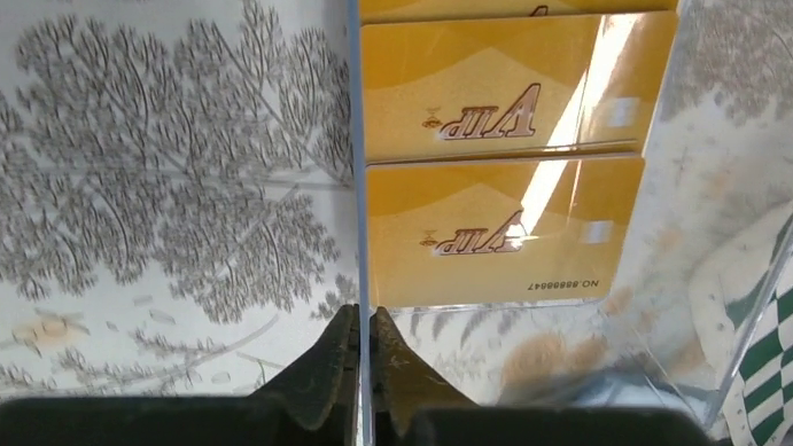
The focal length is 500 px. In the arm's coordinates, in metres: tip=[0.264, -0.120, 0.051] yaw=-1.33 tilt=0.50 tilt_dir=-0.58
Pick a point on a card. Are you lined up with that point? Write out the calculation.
Card: at (498, 231)
Going straight down, the gripper lands at: (323, 248)
Offset right in the picture ≈ 0.062 m
Offset up in the picture ≈ 0.005 m
Picture right, in the arm's axes = (cos(yaw), sin(yaw)) = (cos(-1.33), sin(-1.33)) = (0.238, -0.971)
Picture up, in the arm's axes = (-sin(yaw), cos(yaw)) = (0.971, 0.238)
Move = offset right × picture right + offset up × picture up = 0.062 × (0.238, -0.971) + 0.005 × (0.971, 0.238) = (0.020, -0.059) m
Target = tip + move = (0.264, -0.120) + (0.020, -0.059) = (0.284, -0.179) m
Distance to move = √(0.020² + (-0.059)²) = 0.062 m
Lined up (within 0.02 m)? 0.062 ≥ 0.02, so no
